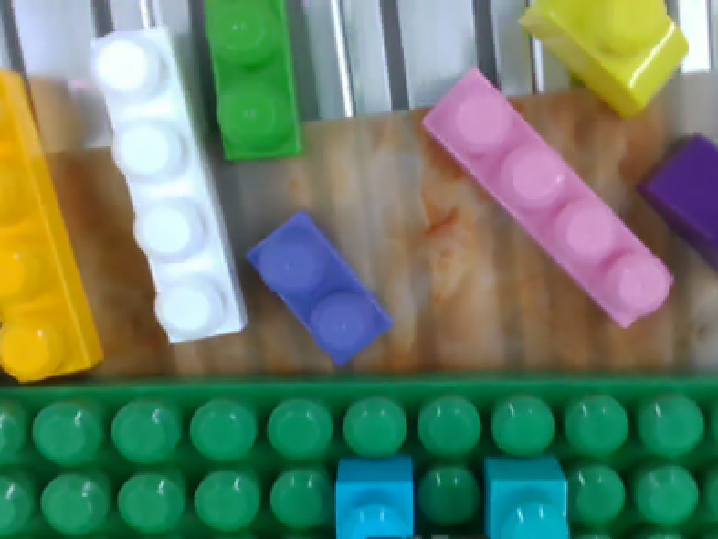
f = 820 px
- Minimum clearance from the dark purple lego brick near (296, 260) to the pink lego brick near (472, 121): 6.1 cm
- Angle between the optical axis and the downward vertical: 6 degrees
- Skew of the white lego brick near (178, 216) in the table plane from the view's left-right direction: 77 degrees
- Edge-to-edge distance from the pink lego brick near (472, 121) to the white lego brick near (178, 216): 9.1 cm
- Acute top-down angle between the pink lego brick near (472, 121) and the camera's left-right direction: 44 degrees
